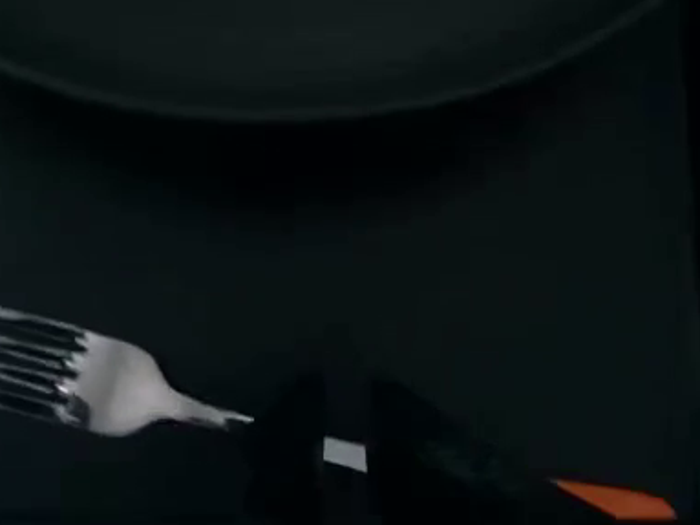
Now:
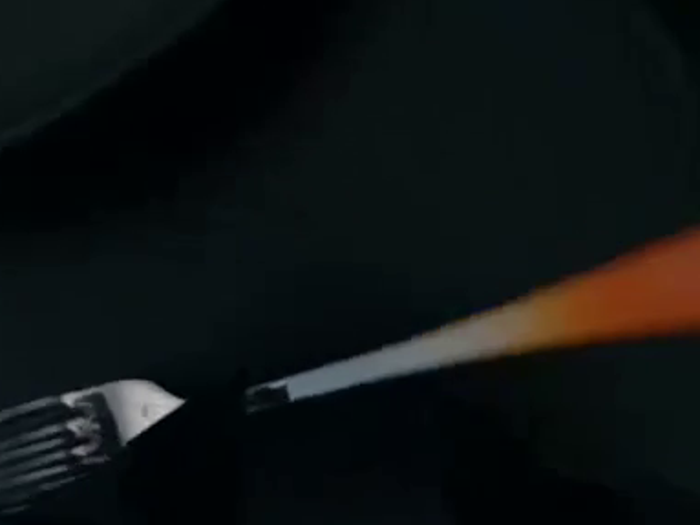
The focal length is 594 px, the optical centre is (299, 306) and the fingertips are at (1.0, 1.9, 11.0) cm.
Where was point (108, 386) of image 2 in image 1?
[115, 342]
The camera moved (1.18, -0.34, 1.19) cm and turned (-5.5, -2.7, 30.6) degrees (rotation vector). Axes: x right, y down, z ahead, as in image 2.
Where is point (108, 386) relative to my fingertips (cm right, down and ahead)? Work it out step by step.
In image 1: (115, 342)
Lens distortion: small
Corrected for the turn = (115, 342) rotated by (5.5, 2.7, -30.6) degrees = (174, 367)
Parallax in x = 174 − 108 = 66 px
Pixels from centre = 174 − 299 = -125 px
Depth = (focal length × move right − pixels from centre × move ahead) ÷ parallax = (594 × 1.18 − (-125) × 1.19) ÷ 66 = (700.92 − (-148.75)) ÷ 66 = 849.67 ÷ 66 = 12.9 cm
Right of the camera = (x − centre x) × depth ÷ focal length = (108 − 299) × 12.9 ÷ 594 = -4.1 cm
Down from the camera = (y − centre y) × depth ÷ focal length = (386 − 306) × 12.9 ÷ 594 = 1.7 cm
From the fingertips = (right, down, depth) − fingertips = (-4.1, 1.7, 12.9) − (1.0, 1.9, 11.0) = (-5.1, -0.2, 1.9) cm
Between the fingers? no
